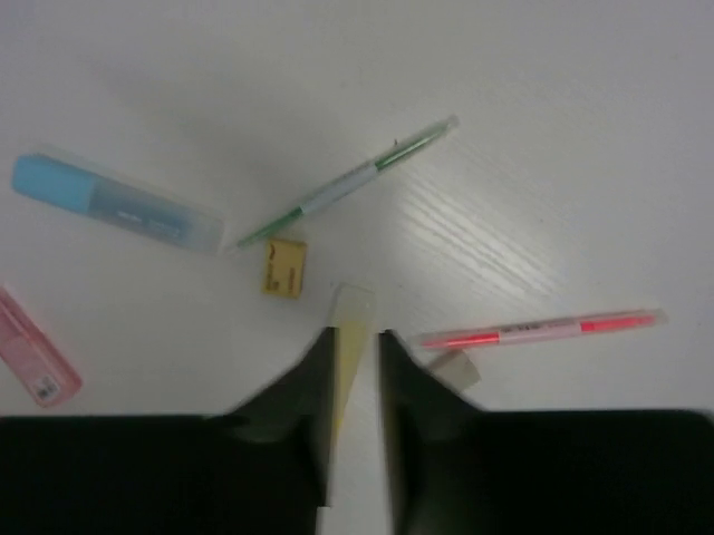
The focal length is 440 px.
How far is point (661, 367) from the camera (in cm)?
26.7
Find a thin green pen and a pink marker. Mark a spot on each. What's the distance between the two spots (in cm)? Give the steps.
Thin green pen: pixel (346, 184), depth ≈ 25.2 cm
Pink marker: pixel (34, 362), depth ≈ 26.6 cm
Difference across the image ≈ 22.0 cm
Depth difference = 26.6 - 25.2 = 1.4 cm
Distance = √(difference across the image² + depth difference²) = √(22.0² + 1.4²) = 22.0 cm
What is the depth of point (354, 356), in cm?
26.8
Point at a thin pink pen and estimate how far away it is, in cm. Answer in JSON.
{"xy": [541, 330], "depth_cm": 26.2}
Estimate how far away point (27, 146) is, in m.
0.255
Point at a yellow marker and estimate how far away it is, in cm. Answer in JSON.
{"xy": [353, 323], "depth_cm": 26.6}
